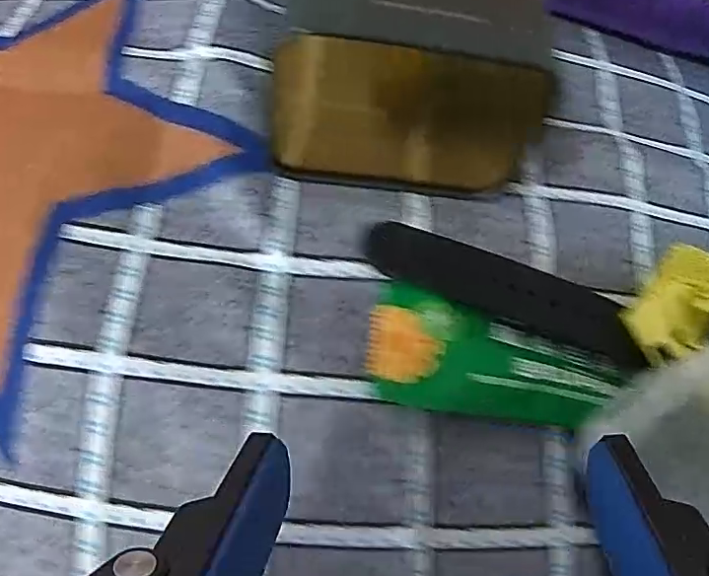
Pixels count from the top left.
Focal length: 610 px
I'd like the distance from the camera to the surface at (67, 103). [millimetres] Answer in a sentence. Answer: The surface at (67, 103) is at a depth of 194 mm.
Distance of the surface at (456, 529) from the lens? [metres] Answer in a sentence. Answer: The surface at (456, 529) is at a depth of 0.151 m.
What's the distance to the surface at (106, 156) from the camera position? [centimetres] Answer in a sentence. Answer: The depth of the surface at (106, 156) is 18.7 cm.
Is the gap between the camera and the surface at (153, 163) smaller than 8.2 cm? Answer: no
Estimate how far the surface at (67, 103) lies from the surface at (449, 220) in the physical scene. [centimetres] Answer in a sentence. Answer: The surface at (67, 103) lies at a distance from the surface at (449, 220) of about 14.2 cm.
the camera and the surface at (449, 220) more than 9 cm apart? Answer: yes
